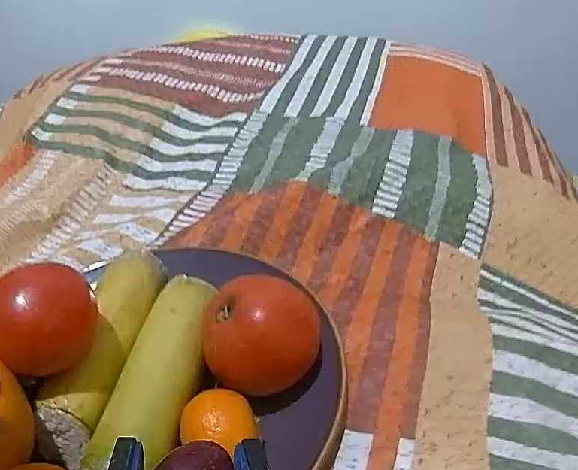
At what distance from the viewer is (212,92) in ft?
1.513

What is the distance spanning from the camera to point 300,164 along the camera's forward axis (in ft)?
1.178

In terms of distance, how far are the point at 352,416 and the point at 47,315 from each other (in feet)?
0.430

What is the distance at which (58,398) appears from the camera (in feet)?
0.521

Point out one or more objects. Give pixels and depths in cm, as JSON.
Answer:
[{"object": "striped quilt", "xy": [536, 371], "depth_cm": 20.5}, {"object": "dark plate", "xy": [322, 416], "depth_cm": 17.0}]

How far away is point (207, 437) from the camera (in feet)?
0.493

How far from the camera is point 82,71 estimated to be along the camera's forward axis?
472 millimetres

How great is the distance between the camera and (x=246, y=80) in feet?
1.590

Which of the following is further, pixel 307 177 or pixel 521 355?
pixel 307 177

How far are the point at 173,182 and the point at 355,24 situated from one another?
37.49 inches

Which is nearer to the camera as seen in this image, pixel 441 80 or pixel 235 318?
pixel 235 318

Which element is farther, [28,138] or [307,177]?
[28,138]

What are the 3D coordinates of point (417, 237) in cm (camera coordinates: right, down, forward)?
(9.1, -0.2, 32.1)

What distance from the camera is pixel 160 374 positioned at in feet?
0.559

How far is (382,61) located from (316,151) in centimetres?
22.6

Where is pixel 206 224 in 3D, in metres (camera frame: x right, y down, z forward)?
(-0.052, -0.007, 0.295)

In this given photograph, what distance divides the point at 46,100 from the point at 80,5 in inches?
36.37

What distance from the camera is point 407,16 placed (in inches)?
42.81
